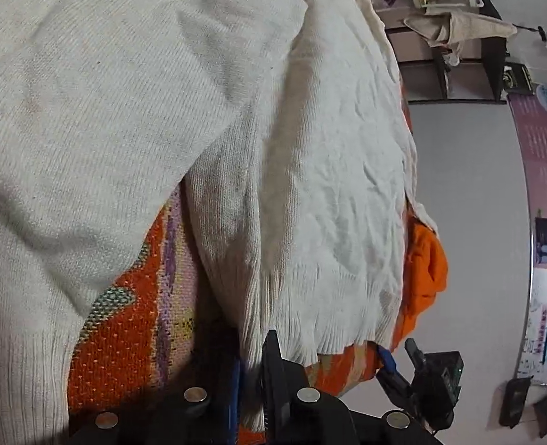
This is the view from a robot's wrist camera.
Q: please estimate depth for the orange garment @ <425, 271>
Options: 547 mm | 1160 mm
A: 547 mm
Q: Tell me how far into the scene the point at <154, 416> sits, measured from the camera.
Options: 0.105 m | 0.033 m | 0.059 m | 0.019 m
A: 0.059 m
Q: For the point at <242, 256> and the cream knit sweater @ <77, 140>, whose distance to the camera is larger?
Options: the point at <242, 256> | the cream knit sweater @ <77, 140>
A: the point at <242, 256>
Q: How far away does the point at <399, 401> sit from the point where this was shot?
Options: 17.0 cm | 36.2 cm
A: 36.2 cm
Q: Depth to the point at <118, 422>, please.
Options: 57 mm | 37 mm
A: 57 mm
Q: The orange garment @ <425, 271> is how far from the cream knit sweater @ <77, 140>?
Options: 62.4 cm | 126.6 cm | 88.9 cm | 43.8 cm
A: 62.4 cm
